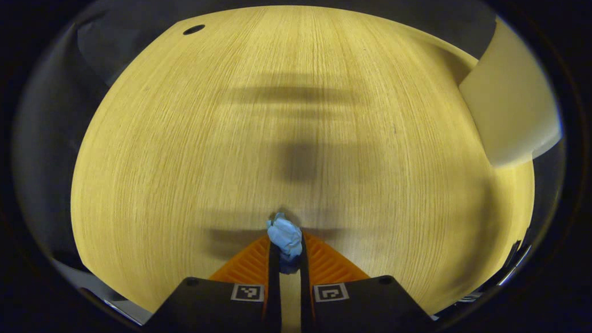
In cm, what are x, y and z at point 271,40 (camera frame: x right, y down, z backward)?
(-3.9, -24.2, -24.0)

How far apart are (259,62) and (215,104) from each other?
0.099m

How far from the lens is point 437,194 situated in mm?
174

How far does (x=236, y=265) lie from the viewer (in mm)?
90

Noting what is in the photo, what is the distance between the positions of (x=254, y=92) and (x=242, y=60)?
8.4 centimetres

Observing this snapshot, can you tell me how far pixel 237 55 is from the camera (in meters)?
0.228

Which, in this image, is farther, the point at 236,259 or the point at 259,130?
the point at 259,130

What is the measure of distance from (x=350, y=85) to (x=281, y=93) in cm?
9.2

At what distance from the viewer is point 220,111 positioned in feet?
0.646

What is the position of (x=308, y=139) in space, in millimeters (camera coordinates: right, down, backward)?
(13, -32, -188)

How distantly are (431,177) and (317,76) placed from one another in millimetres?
208

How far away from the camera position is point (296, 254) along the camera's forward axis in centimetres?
11.1

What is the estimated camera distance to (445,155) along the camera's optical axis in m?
0.187

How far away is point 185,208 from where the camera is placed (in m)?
0.165

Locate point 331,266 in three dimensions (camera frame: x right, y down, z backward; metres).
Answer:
(0.022, 0.068, -0.093)

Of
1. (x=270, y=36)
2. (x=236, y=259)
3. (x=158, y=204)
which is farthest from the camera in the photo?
(x=270, y=36)

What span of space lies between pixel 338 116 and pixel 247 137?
0.343ft

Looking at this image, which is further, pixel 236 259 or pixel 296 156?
pixel 296 156

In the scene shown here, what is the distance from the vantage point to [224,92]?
8.07 inches

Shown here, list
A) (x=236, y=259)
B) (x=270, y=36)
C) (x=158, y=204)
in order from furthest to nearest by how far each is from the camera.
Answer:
(x=270, y=36) > (x=158, y=204) > (x=236, y=259)

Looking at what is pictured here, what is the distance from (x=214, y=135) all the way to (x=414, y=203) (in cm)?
24.0

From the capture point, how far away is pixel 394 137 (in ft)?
0.630
